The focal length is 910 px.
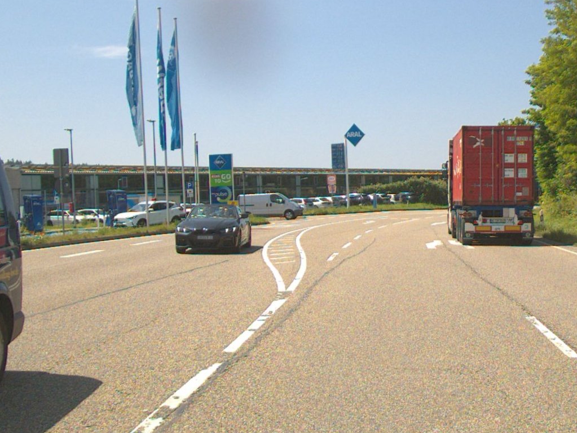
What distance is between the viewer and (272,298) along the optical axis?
1448 centimetres

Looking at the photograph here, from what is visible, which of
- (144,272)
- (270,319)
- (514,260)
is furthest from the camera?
(514,260)

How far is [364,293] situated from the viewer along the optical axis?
15304 millimetres

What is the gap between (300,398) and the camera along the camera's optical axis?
7.19m

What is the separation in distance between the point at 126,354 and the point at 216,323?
232 centimetres

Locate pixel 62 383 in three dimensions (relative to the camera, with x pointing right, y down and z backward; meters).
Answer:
(-1.87, 1.32, -7.86)

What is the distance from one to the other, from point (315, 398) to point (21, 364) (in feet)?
8.93

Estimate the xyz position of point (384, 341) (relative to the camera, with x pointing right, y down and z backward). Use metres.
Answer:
(1.07, 1.32, -10.07)

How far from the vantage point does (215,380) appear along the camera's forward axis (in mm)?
7950

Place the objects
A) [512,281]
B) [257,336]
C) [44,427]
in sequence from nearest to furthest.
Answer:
[44,427] < [257,336] < [512,281]

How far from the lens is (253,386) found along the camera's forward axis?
7.62 m

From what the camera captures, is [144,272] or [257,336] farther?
[144,272]

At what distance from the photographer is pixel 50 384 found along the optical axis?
25.6 ft

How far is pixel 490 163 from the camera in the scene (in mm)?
29678

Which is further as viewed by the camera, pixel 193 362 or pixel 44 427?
pixel 193 362

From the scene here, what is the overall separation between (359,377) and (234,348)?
196 centimetres

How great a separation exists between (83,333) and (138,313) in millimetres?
1765

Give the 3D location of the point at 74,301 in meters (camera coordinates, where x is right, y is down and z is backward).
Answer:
(-3.19, 1.21, -14.18)

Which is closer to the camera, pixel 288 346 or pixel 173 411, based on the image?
pixel 173 411

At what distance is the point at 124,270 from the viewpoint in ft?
67.0

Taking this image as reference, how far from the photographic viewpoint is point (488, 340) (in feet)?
33.1

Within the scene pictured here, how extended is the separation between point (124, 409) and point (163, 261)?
1698 cm

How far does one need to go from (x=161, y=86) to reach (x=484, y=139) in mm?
19267
